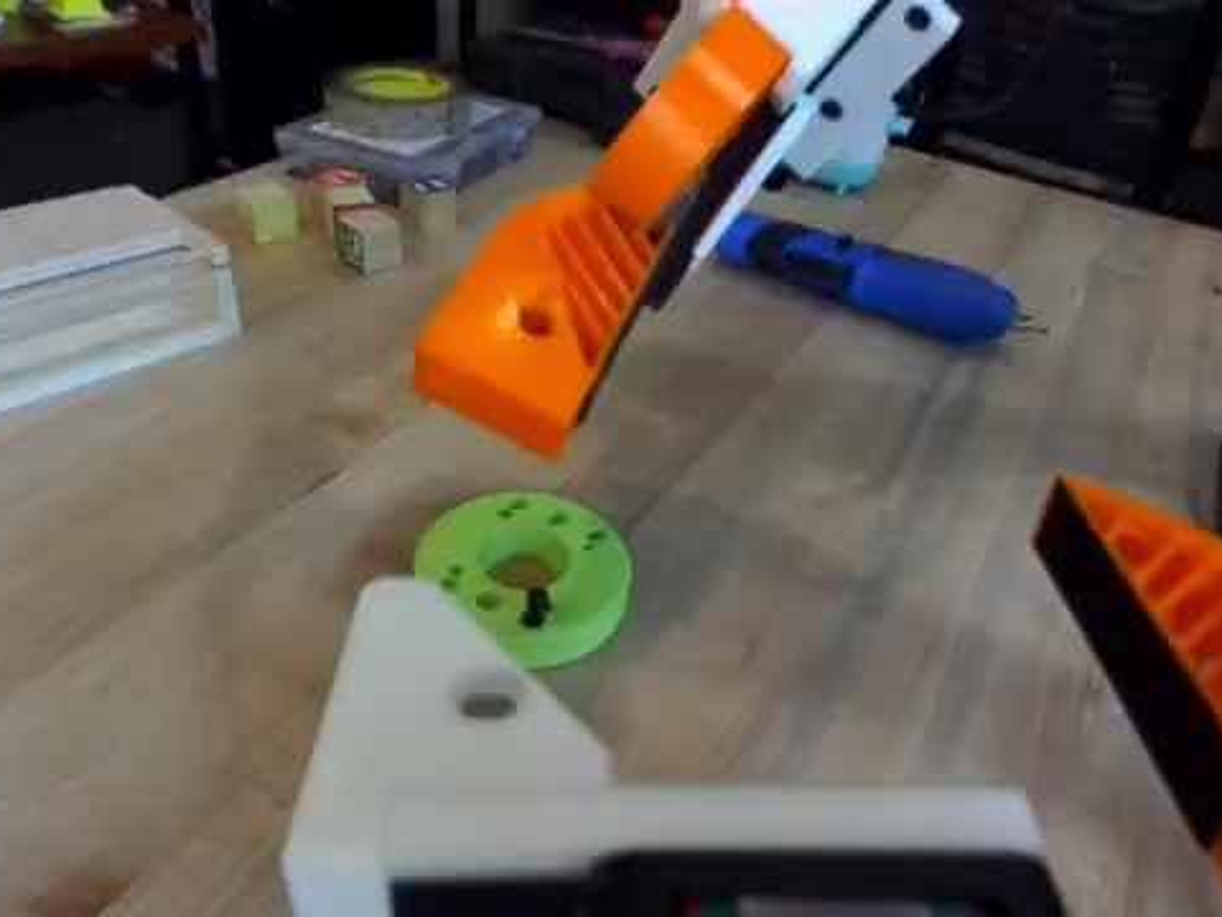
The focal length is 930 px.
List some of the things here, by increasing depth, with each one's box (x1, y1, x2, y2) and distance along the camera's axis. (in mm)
- green plastic disc: [415, 492, 631, 670]; 388 mm
- wooden letter block: [336, 206, 402, 273]; 588 mm
- blue electric screwdriver: [718, 214, 1046, 346]; 588 mm
- wooden letter block: [237, 181, 298, 245]; 613 mm
- wooden letter block: [308, 168, 377, 234]; 626 mm
- wooden letter block: [400, 181, 458, 234]; 647 mm
- tape roll: [328, 66, 468, 140]; 697 mm

